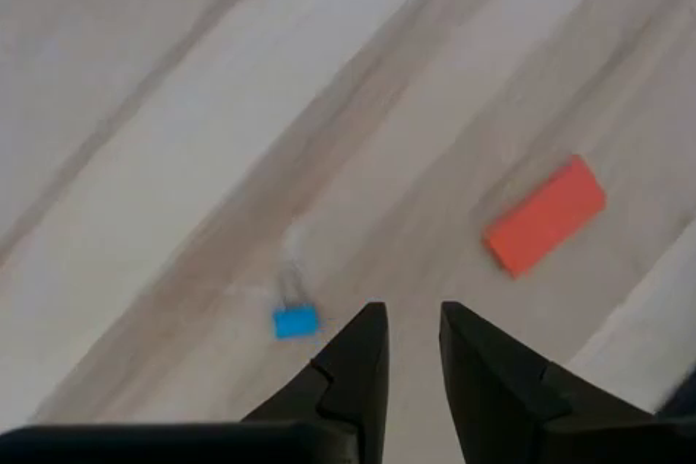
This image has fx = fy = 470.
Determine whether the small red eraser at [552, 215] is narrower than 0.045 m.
Yes
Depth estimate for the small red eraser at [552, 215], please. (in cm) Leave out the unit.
17.2
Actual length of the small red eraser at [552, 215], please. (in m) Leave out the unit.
0.048
